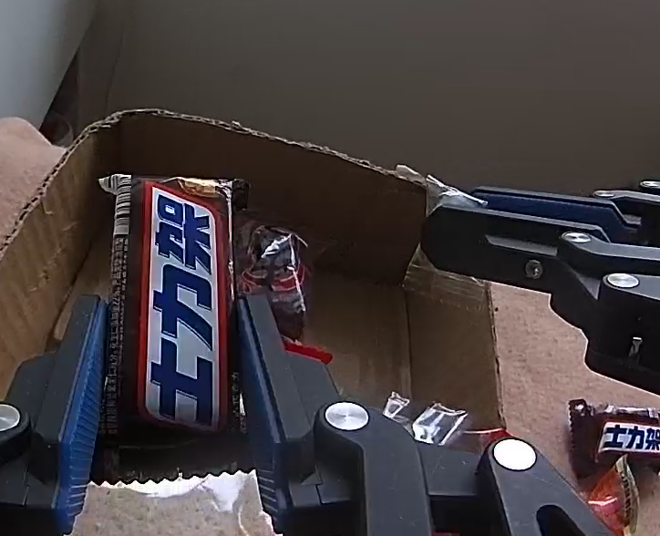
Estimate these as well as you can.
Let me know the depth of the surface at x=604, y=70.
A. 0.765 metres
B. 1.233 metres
A. 0.765 metres
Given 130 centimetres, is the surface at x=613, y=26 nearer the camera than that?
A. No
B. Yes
B. Yes
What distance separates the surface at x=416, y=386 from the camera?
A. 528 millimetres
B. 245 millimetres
B. 245 millimetres
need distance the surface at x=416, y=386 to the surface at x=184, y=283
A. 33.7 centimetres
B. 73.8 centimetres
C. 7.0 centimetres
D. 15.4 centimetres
D. 15.4 centimetres
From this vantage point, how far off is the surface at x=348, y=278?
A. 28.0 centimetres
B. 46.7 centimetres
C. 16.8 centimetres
A. 28.0 centimetres
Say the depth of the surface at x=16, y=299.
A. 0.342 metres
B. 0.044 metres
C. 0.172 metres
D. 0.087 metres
C. 0.172 metres
